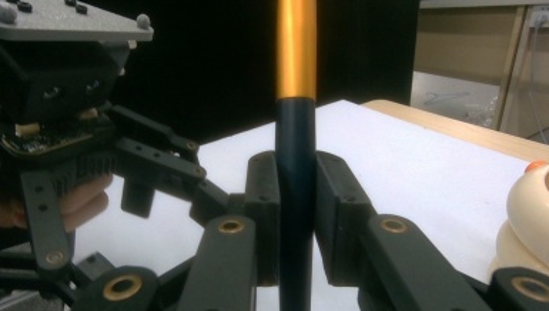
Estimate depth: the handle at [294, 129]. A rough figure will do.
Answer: 0.09 meters
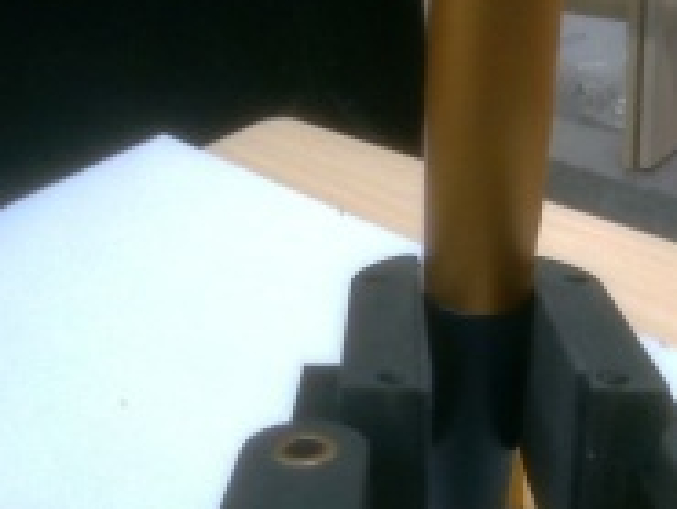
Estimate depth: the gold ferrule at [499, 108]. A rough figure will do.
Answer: 0.08 meters
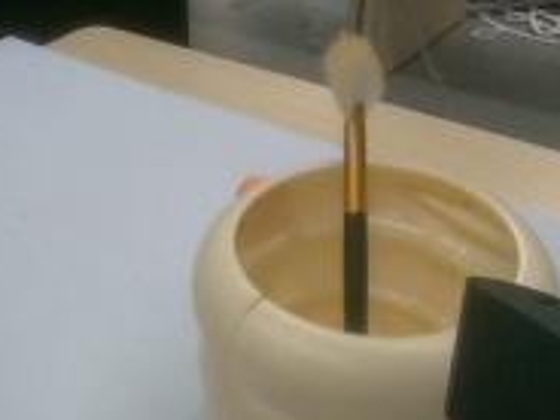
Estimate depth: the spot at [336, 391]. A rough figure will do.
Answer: 0.17 meters
